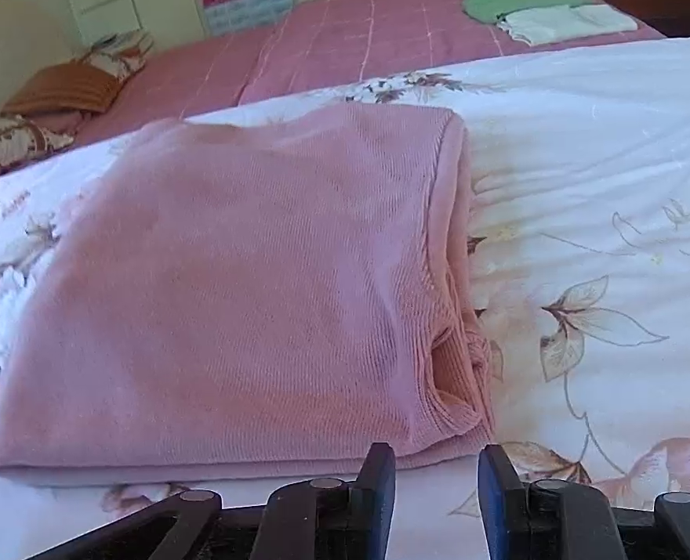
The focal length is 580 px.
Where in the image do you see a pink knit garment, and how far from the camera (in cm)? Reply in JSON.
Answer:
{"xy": [235, 309], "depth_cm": 26.1}

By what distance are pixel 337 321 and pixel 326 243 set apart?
0.164 ft

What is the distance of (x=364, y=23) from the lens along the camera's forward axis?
4.843 feet

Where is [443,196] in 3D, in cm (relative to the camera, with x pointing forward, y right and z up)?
(29.2, 4.9, 4.3)

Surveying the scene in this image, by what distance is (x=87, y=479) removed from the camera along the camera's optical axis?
0.786 ft

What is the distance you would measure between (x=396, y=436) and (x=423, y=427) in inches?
0.44

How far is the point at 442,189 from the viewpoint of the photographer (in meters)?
0.296

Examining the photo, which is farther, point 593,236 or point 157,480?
point 593,236

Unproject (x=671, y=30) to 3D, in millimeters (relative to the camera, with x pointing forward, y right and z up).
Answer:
(2397, 1560, 1282)

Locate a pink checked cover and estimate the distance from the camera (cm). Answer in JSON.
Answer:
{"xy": [376, 27], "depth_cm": 141.3}

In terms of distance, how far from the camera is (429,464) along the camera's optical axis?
0.677 feet

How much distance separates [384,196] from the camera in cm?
30.5

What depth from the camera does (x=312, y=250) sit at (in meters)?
0.283

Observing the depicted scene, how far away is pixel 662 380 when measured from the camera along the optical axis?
20.5 centimetres

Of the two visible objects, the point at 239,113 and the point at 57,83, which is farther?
the point at 57,83

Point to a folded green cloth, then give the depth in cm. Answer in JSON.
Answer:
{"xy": [517, 4], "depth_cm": 134.3}

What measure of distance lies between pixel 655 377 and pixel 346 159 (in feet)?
0.681

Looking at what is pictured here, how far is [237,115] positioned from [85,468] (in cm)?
33.5

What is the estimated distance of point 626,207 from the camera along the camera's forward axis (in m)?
0.288

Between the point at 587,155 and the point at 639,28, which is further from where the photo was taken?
the point at 639,28
